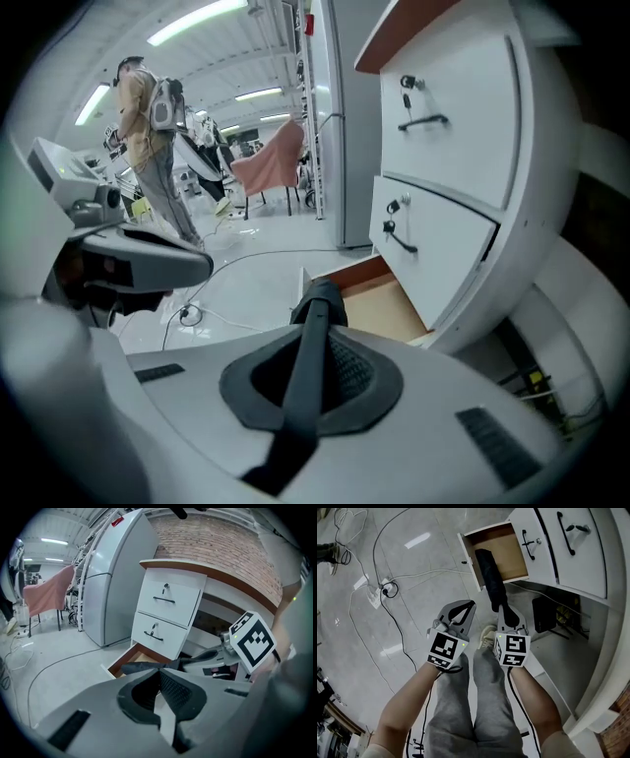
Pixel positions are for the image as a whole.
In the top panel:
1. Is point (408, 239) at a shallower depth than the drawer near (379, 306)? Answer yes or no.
yes
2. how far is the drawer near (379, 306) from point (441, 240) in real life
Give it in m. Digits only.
0.323
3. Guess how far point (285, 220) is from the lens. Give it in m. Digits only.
1.409
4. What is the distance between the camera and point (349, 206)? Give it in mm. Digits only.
726
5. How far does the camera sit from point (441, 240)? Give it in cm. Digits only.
16.8
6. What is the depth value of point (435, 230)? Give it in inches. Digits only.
7.0
